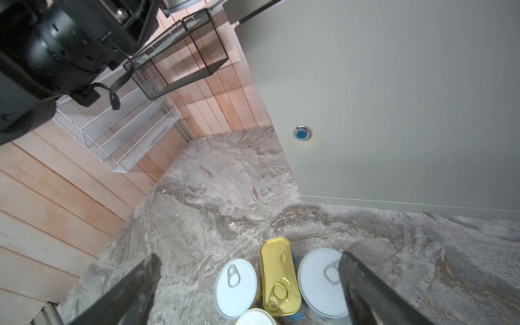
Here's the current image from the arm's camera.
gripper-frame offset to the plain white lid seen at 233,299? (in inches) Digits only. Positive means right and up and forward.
-0.7, -8.1, 3.6
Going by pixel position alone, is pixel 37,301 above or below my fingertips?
Below
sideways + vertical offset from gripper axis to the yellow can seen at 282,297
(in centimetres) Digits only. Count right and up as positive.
5.1, -18.8
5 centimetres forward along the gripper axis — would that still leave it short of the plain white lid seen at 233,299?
Yes
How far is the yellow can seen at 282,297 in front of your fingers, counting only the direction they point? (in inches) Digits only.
3.3
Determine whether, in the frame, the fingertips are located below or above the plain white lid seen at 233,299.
Above
